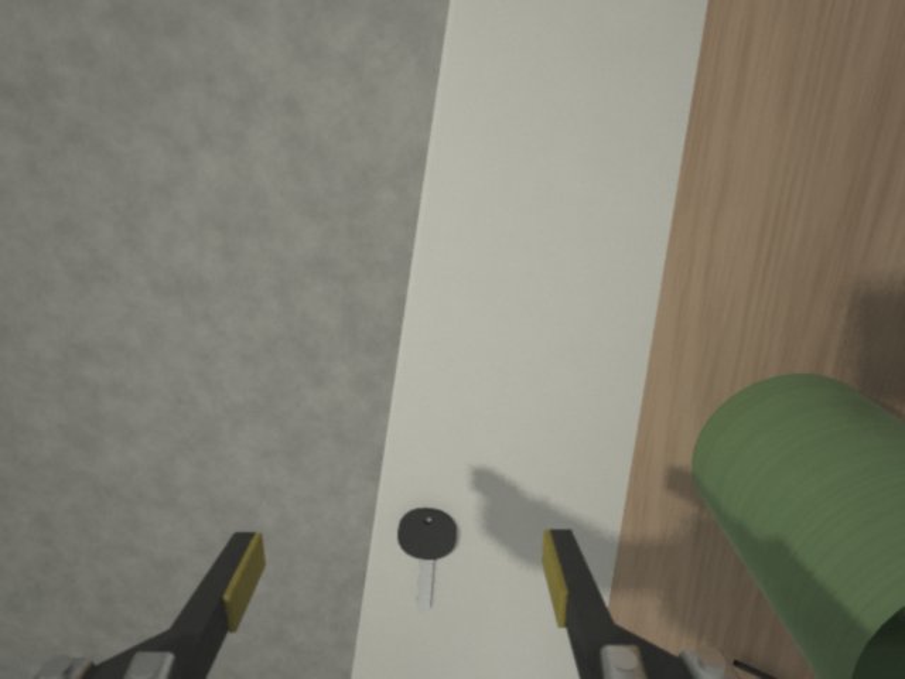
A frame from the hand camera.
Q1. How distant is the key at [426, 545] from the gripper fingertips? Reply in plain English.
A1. The gap between the jaw tips and the key at [426, 545] is about 12.8 centimeters.

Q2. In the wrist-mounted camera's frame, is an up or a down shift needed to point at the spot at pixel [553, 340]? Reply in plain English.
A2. In the gripper's camera frame, the direction toward the spot at pixel [553, 340] is up.

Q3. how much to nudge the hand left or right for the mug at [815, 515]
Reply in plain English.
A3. The TCP must translate sideways to align with the mug at [815, 515], by 12.0 centimeters to the right.

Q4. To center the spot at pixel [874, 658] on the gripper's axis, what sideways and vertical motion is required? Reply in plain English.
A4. The horizontal and vertical correction to target the spot at pixel [874, 658] is 15.3 centimeters to the right and 6.8 centimeters down.

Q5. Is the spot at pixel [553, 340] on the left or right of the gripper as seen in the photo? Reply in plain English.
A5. Aligning the TCP with the spot at pixel [553, 340] requires a shift to the right.

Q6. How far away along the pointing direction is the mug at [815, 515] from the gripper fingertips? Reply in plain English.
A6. The gripper's remaining advance to be level with the mug at [815, 515] is 2.6 centimeters.

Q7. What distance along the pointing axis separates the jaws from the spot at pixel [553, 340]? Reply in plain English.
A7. Ignoring sideways offset, the spot at pixel [553, 340] is ahead of the fingertips along the gripper's axis by 9.7 centimeters.

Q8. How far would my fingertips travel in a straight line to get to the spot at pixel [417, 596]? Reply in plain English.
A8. The separation between the fingertips and the spot at pixel [417, 596] measures 15.4 centimeters.

